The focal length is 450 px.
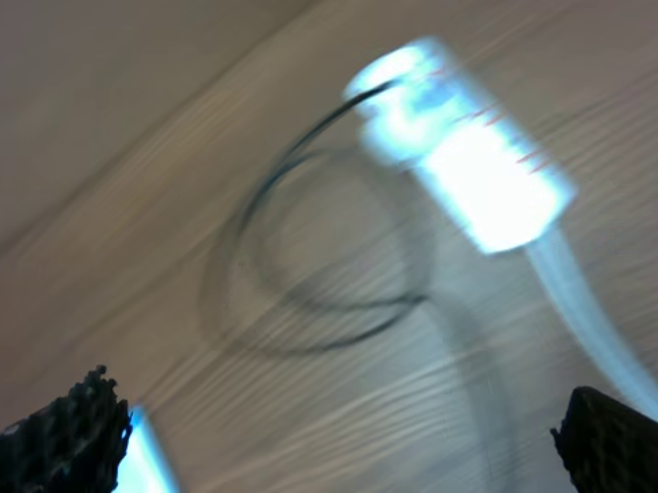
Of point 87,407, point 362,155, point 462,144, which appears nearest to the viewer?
point 87,407

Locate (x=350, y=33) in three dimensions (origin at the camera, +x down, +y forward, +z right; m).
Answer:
(-0.215, 0.446, 0.022)

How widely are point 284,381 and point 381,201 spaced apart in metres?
0.190

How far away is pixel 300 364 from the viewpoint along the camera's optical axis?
41.6cm

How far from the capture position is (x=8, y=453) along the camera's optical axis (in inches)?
2.61

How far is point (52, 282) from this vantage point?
555 mm

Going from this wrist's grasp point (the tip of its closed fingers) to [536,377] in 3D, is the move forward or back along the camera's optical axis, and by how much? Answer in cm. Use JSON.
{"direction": "forward", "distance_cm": 24.4}

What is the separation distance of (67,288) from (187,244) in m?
0.178

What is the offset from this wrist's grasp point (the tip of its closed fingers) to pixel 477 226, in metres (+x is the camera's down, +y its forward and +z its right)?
(-0.050, 0.256, 0.115)

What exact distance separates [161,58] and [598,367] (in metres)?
0.475

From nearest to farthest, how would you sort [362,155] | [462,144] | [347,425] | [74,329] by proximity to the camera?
[462,144], [347,425], [362,155], [74,329]

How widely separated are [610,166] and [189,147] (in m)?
0.414

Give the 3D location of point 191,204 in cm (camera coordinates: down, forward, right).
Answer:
(-4.5, 49.1, -14.8)

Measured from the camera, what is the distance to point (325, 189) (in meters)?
0.431

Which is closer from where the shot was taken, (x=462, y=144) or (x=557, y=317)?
(x=557, y=317)

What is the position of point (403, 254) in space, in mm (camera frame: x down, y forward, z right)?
(7, 392, 67)

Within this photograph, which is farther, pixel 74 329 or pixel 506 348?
pixel 74 329

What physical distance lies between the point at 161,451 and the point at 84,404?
1.442 feet

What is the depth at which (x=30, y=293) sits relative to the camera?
1.862ft

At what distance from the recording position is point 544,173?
0.357 meters

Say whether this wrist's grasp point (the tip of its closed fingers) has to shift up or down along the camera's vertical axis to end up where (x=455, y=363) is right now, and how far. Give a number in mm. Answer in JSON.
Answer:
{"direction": "down", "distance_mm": 63}

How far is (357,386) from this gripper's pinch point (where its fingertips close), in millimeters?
312

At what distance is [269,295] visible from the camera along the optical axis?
0.439 m

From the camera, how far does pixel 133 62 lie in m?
0.432

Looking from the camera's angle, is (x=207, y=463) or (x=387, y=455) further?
(x=207, y=463)

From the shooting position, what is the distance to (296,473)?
40.4 centimetres

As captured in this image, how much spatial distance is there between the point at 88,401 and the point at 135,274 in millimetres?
457
